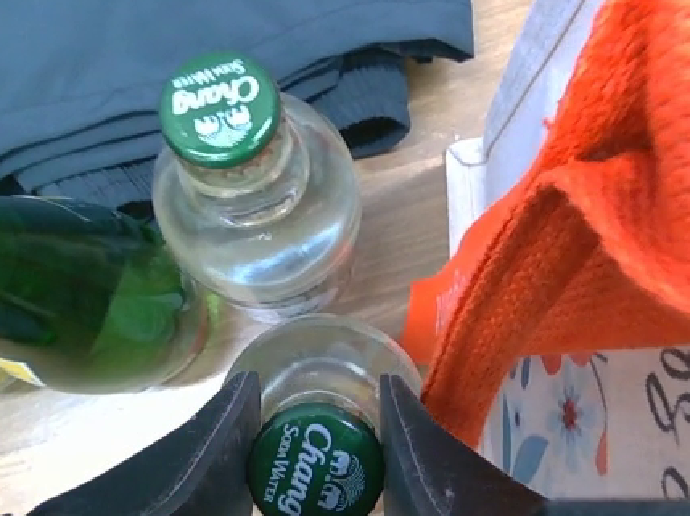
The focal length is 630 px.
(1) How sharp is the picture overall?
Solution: Slightly soft, but clear enough to read large lettering
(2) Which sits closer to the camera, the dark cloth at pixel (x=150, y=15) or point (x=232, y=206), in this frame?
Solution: point (x=232, y=206)
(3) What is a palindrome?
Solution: A palindrome is a word or phrase that reads the same forwards and backwards, such as "level".
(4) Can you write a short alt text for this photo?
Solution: A gripper reaches down to a clear soda water bottle with a green cap, beside other bottles and some fabric.
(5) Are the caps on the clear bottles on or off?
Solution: They are on
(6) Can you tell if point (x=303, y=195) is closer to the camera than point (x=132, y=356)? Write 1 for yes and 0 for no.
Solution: 1
